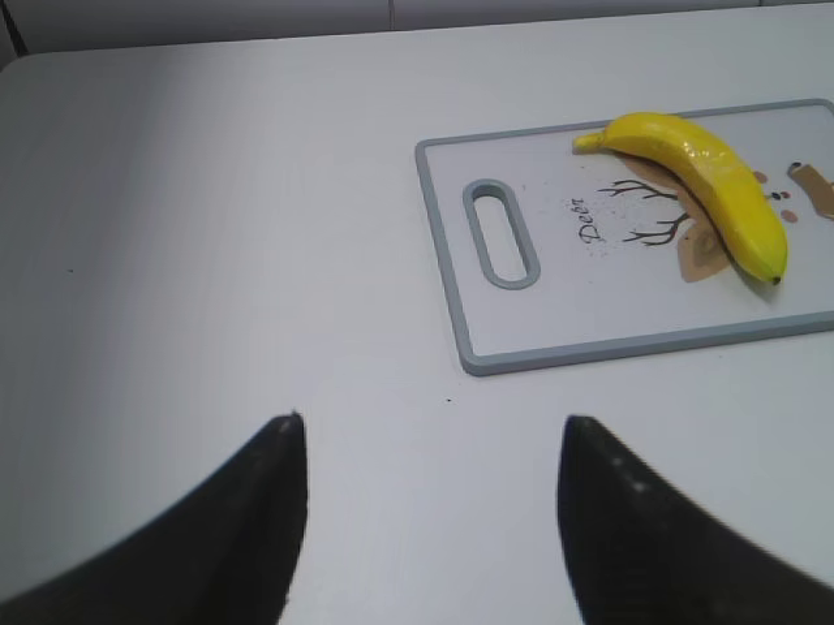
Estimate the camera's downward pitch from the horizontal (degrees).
52
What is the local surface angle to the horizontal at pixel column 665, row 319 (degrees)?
1
